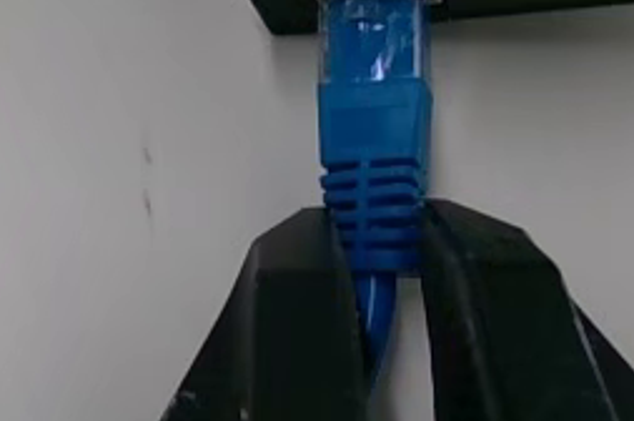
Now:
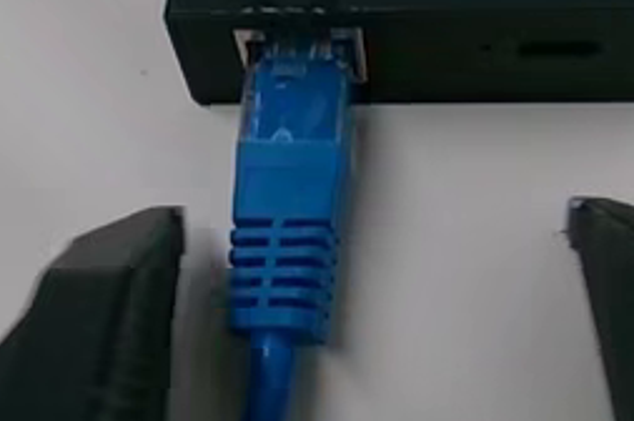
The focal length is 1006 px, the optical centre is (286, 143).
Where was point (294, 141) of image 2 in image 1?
moved
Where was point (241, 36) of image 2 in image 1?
moved
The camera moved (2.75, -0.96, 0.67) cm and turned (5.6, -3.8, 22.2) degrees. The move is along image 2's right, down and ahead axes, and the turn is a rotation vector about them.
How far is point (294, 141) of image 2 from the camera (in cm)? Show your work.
Same point in image 1: it moved, so can't triangulate
Depth ≈ 10.1 cm
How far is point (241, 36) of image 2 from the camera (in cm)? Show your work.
Same point in image 1: it moved, so can't triangulate
Depth ≈ 10.5 cm
